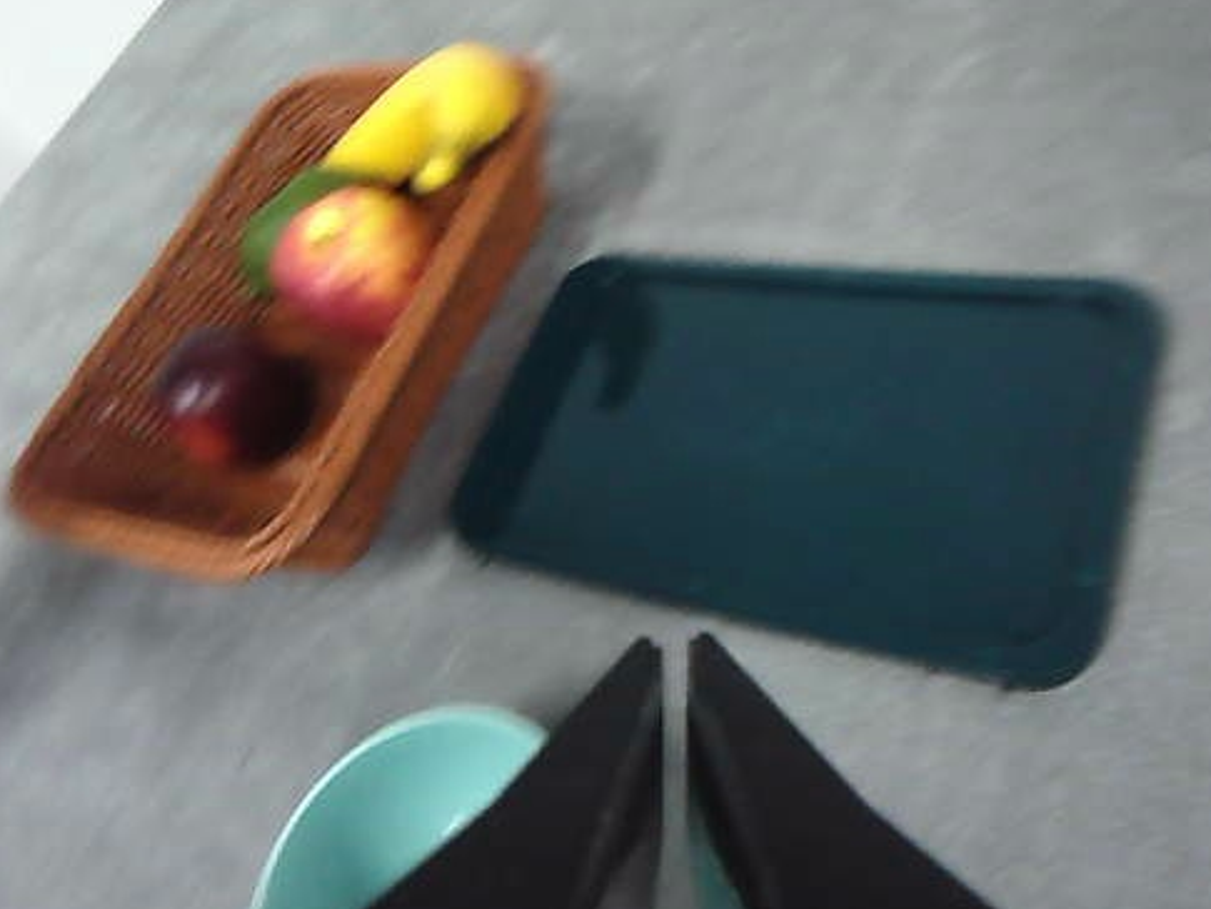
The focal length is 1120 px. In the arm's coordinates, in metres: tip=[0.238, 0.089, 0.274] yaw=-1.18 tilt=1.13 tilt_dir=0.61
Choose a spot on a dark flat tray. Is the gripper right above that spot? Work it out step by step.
Dark flat tray: at (825, 458)
Going straight down, the gripper lands: below the image
Gap right in the image ≈ -0.038 m
Gap up in the image ≈ 0.208 m
Image right, in the arm's axes = (cos(yaw), sin(yaw)) = (cos(-1.18), sin(-1.18)) = (0.381, -0.925)
Image up, in the arm's axes = (-sin(yaw), cos(yaw)) = (0.925, 0.381)
Move = gap right × image right + gap up × image up = -0.038 × (0.381, -0.925) + 0.208 × (0.925, 0.381) = (0.178, 0.114) m
Goal = tip + move = (0.238, 0.089) + (0.178, 0.114) = (0.416, 0.203) m
Length of the move = √(0.178² + 0.114²) = 0.211 m
Lined up (within 0.02 m)? 0.211 ≥ 0.02, so no
